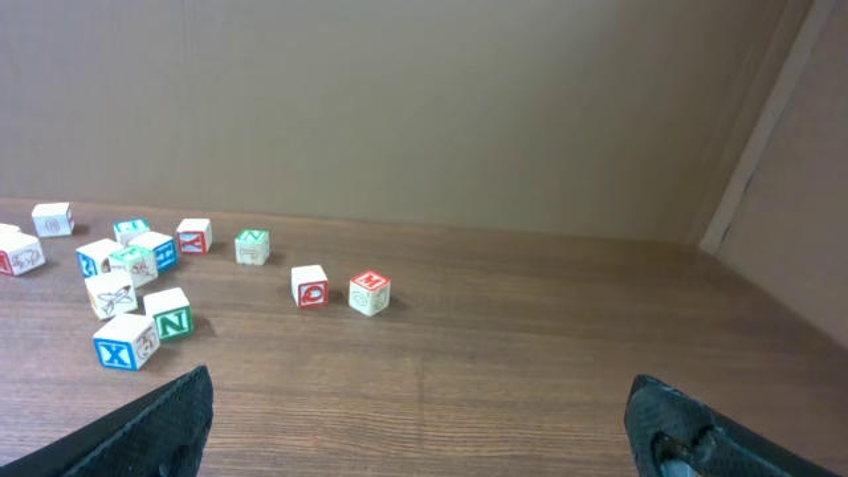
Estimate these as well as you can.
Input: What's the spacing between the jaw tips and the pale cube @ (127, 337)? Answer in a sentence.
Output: I estimate 317 mm.
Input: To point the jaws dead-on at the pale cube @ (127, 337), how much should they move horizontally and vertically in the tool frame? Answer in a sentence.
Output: You'd move 221 mm left and 130 mm down.
